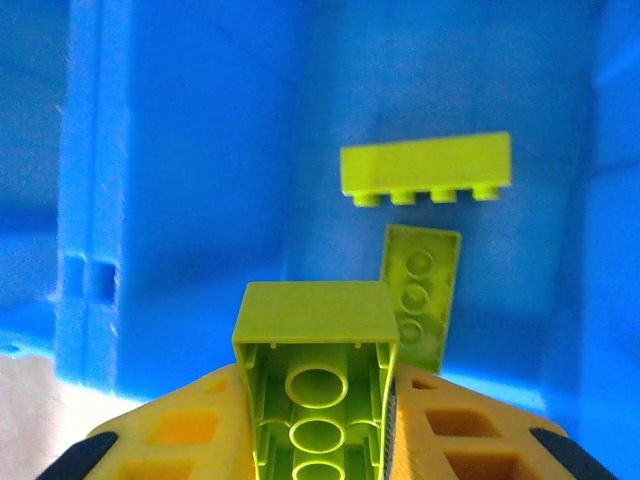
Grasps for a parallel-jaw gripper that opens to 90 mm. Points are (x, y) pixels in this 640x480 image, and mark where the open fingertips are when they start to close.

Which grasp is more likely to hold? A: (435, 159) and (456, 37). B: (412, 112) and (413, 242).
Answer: B

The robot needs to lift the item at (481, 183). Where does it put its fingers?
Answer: [[424, 125], [425, 229]]

